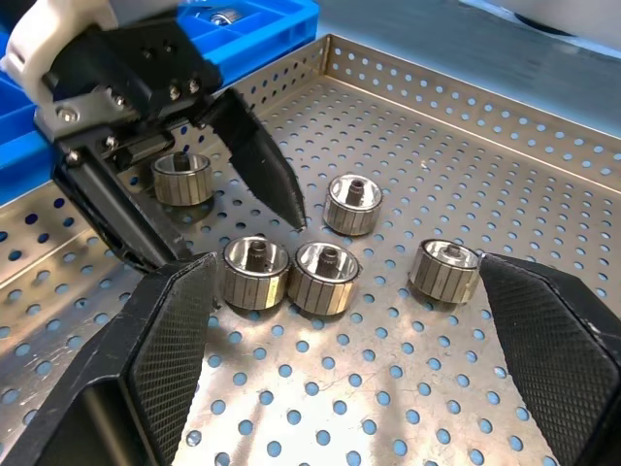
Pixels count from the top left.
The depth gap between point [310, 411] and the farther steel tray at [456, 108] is 17.3cm.
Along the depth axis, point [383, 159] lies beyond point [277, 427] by 14.0cm.
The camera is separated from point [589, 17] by 49.4cm.
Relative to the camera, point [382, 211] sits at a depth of 26.4cm.
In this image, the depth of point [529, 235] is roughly 26.4cm.
